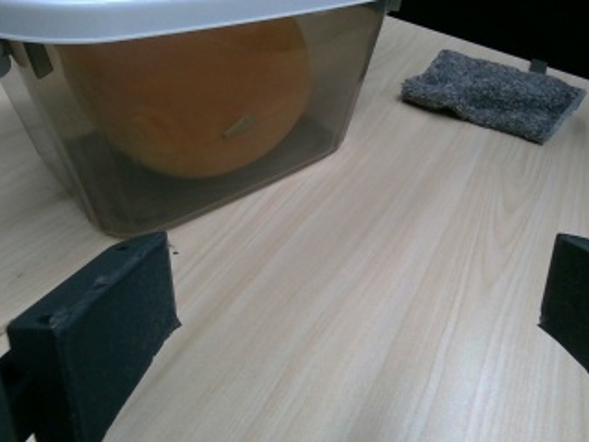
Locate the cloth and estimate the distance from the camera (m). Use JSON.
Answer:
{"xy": [494, 91], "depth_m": 0.375}

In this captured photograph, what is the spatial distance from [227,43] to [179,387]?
158mm

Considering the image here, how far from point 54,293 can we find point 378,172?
0.266 meters

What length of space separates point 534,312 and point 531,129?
0.213 m

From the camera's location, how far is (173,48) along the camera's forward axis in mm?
173

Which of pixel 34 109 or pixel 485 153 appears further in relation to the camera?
pixel 485 153

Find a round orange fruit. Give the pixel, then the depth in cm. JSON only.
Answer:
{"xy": [199, 91], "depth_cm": 19.6}

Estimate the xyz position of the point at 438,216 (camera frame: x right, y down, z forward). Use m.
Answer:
(0.103, -0.003, 0.278)

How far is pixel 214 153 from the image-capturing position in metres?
0.231

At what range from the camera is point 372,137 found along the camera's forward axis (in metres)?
0.342

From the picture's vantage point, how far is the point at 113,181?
0.206 meters

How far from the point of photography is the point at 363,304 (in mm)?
220

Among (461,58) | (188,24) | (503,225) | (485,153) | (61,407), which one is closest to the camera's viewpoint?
(61,407)

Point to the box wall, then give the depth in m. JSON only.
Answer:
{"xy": [116, 197], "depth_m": 0.214}

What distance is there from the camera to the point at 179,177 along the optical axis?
226 millimetres

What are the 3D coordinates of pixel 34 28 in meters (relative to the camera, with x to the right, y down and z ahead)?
(-0.084, -0.062, 0.134)

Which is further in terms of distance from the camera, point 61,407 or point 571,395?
point 571,395

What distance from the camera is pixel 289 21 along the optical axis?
20.3 cm

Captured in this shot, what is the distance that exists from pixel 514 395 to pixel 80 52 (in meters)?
0.241

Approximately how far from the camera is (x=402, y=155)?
1.072 ft
